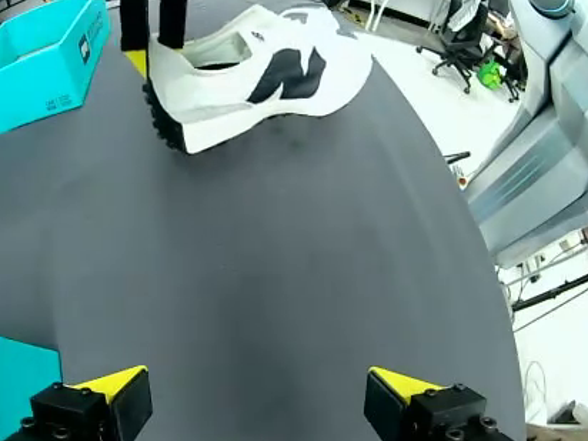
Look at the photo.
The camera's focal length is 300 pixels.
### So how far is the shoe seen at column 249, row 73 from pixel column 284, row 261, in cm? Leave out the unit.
22

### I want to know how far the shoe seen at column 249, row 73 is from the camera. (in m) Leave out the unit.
0.24

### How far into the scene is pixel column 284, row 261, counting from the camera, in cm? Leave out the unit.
36

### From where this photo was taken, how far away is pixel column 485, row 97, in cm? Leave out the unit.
262

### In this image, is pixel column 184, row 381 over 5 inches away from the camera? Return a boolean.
true

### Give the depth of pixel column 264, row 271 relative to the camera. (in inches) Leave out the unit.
14

